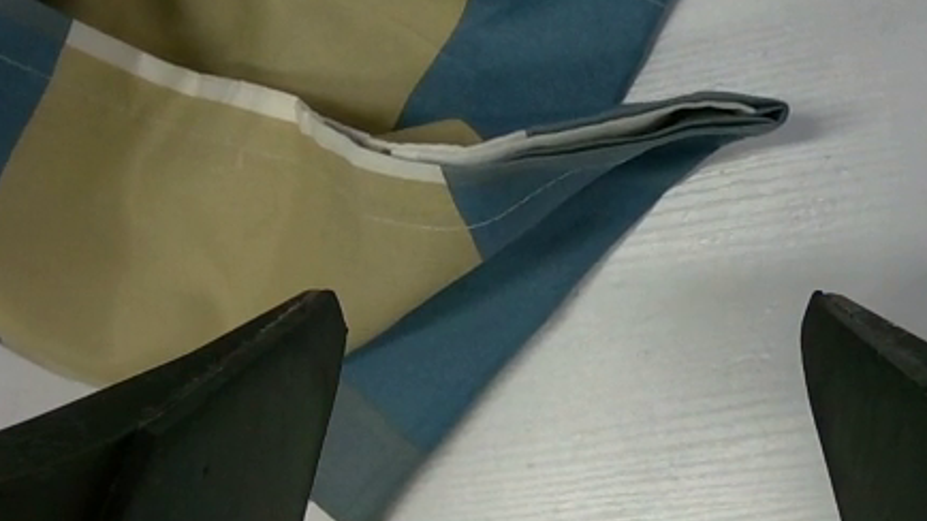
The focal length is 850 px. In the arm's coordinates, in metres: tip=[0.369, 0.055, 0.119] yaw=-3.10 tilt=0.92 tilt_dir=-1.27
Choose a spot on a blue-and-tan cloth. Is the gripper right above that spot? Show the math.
Blue-and-tan cloth: pixel (306, 39)
Where the gripper would land: (694, 264)
Offset right in the image ≈ -0.136 m
Offset up in the image ≈ 0.078 m
Image right, in the arm's axes = (cos(yaw), sin(yaw)) = (cos(-3.10), sin(-3.10)) = (-0.999, -0.042)
Image up, in the arm's axes = (-sin(yaw), cos(yaw)) = (0.042, -0.999)
Move = offset right × image right + offset up × image up = -0.136 × (-0.999, -0.042) + 0.078 × (0.042, -0.999) = (0.139, -0.072) m
Target = tip + move = (0.369, 0.055) + (0.139, -0.072) = (0.508, -0.017) m
Length of the move = √(0.139² + (-0.072)²) = 0.157 m
Lined up (within 0.02 m)? 0.157 ≥ 0.02, so no
